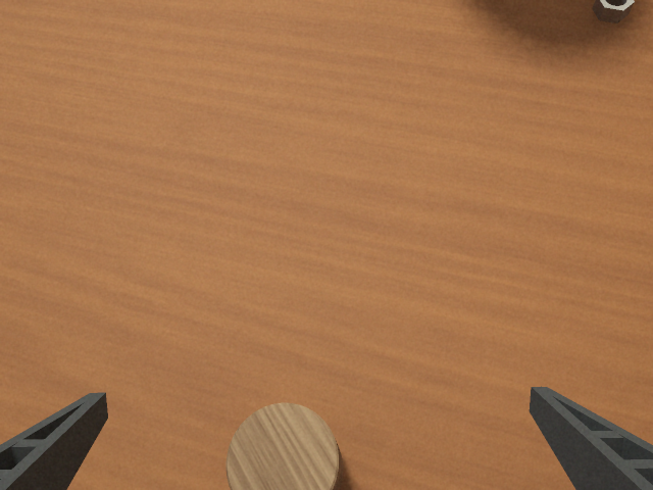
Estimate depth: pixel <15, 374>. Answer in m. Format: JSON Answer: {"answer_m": 0.183}
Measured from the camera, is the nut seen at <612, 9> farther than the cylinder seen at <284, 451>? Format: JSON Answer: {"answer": true}
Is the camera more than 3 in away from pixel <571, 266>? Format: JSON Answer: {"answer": true}
